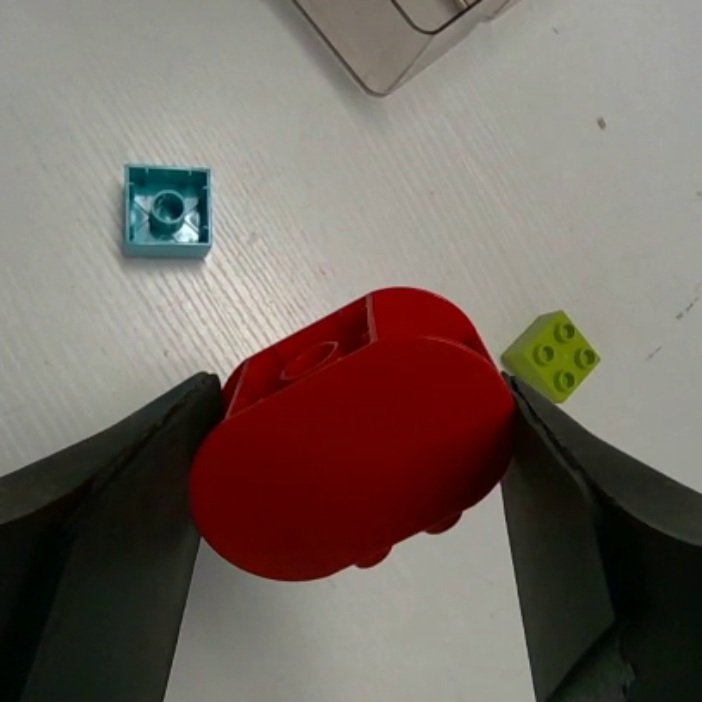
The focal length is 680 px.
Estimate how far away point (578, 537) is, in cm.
8.7
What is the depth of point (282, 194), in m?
0.298
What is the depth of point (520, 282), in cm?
33.5
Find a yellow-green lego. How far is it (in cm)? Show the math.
Location: (552, 357)
Edges: (526, 331), (580, 382)
Size in the image = √((580 − 526)² + (382 − 331)²) = 74 px
True size ≈ 3.4 cm
Distance = focal length × true size / size in the image = 680 × 3.4 / 74 = 31.2 cm
